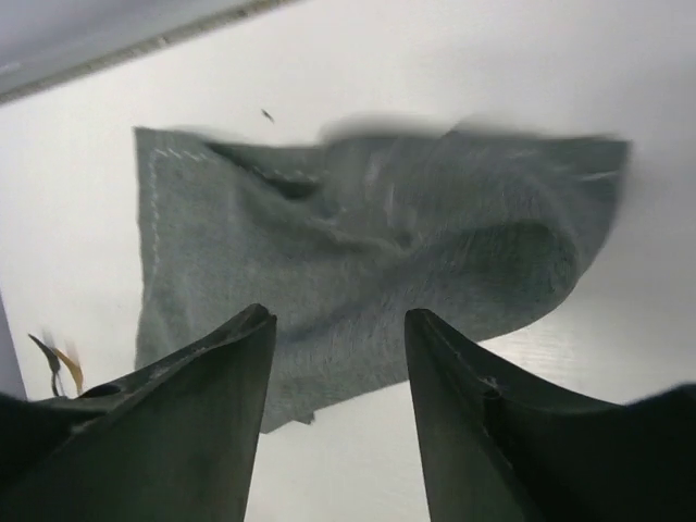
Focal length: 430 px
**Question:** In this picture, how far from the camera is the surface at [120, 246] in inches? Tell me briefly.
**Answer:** The surface at [120, 246] has a depth from the camera of 17.6 in.

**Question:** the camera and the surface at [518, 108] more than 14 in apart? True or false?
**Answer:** False

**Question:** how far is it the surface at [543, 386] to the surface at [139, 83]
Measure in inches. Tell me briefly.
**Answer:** The Euclidean distance from the surface at [543, 386] to the surface at [139, 83] measures 16.5 in.

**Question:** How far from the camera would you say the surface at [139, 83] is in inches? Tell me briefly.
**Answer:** In this image, the depth of the surface at [139, 83] is roughly 15.1 in.

